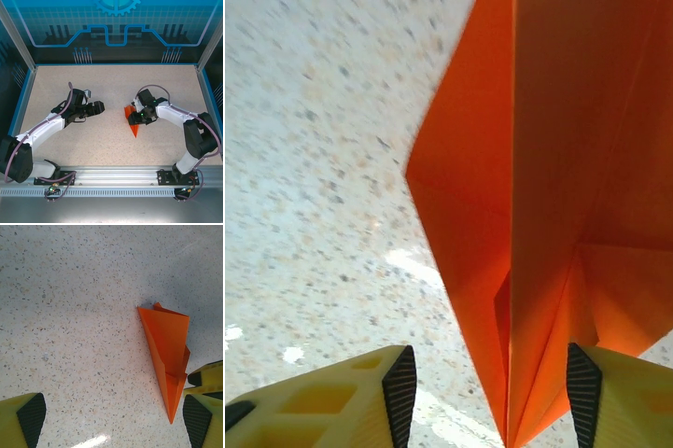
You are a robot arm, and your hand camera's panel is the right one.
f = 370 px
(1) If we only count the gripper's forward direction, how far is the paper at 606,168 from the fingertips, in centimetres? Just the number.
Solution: 3.1
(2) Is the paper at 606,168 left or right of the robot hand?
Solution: right
